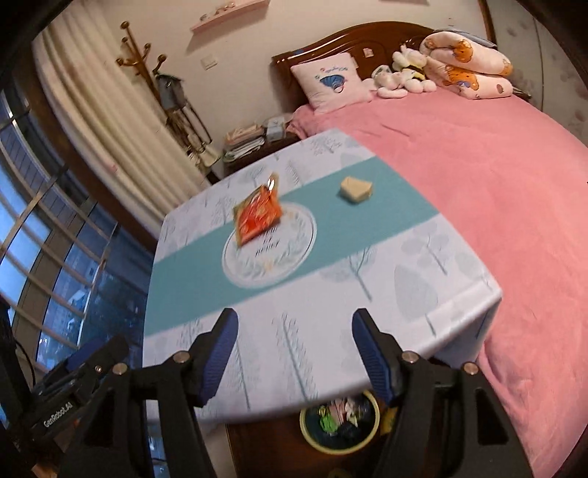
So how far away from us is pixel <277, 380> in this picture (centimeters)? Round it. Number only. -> 27
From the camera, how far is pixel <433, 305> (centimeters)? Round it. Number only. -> 26
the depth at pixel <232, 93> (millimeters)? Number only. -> 1145
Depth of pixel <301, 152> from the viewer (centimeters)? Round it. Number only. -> 60
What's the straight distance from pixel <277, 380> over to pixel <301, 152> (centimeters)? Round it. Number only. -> 56
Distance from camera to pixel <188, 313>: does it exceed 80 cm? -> no
